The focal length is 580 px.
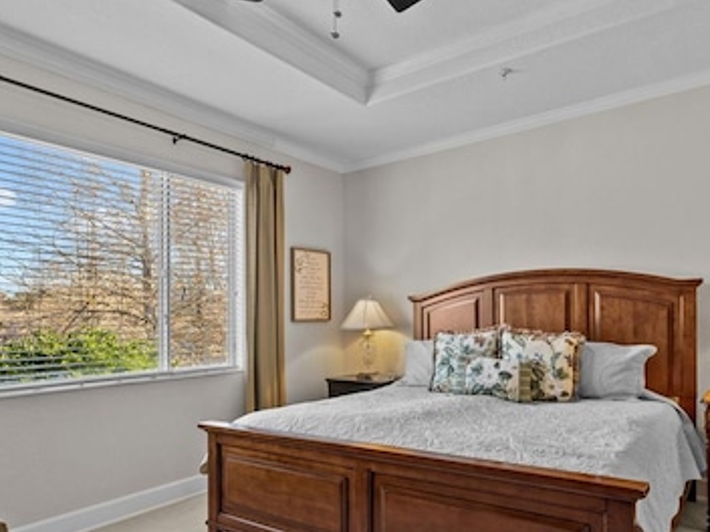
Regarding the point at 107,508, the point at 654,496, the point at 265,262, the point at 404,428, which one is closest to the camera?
the point at 654,496

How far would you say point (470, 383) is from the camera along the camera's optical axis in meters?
3.45

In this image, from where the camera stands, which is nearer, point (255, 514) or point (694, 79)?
point (255, 514)

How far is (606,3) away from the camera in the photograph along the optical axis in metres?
3.15

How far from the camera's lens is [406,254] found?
5089 millimetres

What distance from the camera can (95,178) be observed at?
11.9ft

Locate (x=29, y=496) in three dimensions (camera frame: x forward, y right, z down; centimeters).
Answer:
(303, -175, 125)

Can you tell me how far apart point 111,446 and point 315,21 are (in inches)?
109

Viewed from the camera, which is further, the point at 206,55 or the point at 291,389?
the point at 291,389

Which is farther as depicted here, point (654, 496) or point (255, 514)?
point (255, 514)

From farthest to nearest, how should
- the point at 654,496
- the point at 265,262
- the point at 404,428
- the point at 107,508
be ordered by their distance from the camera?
1. the point at 265,262
2. the point at 107,508
3. the point at 404,428
4. the point at 654,496

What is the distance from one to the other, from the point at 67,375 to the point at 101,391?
0.22 meters

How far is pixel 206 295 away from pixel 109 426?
1152mm

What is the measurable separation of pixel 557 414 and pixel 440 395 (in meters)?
0.82

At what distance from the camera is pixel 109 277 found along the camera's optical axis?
363 cm

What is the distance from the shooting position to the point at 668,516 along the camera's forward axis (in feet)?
7.05

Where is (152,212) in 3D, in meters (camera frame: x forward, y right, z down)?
(3.93, -1.34, -0.34)

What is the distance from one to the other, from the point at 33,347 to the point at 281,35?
2226 millimetres

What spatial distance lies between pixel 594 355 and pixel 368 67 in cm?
237

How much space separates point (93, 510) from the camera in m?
3.31

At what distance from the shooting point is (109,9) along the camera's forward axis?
294cm

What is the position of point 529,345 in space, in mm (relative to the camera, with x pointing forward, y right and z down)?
(3413, 1050, 487)

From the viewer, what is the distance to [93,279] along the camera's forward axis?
3.55 metres
